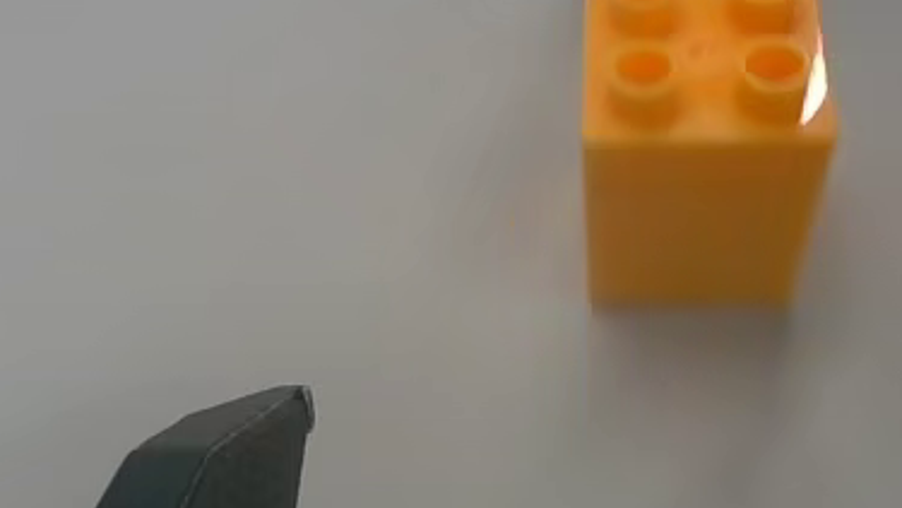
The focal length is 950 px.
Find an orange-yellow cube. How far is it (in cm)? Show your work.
Position in the image: (710, 107)
Edge pixels: (583, 130), (835, 130)
Apparent span = 835 - 583 = 252 px
Actual span: about 3.2 cm
Distance from the camera = focal length * actual span / apparent span = 950 * 3.2 / 252 = 12.1 cm
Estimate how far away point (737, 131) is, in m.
0.12
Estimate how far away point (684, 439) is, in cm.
13.8
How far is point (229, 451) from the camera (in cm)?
7.7
